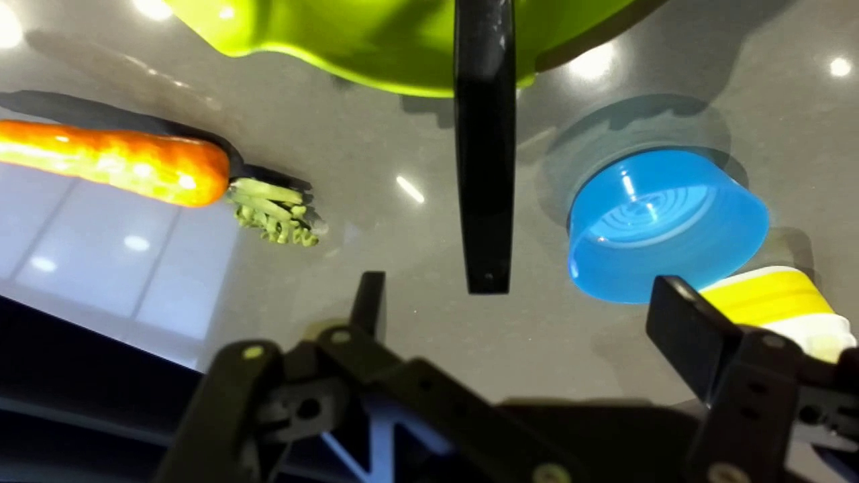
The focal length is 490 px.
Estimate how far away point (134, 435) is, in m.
1.567
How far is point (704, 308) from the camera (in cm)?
13.4
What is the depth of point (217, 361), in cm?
10.4
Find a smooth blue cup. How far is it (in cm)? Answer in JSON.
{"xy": [666, 220], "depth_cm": 35.9}
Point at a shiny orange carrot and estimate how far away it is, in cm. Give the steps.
Pixel: (165, 168)
Edge pixels: (110, 185), (117, 131)
Apparent size = √((117 − 110)² + (185 − 131)²) = 54 px
Real size ≈ 2.9 cm
Distance = focal length × real size / apparent size = 490 × 2.9 / 54 = 26.3 cm
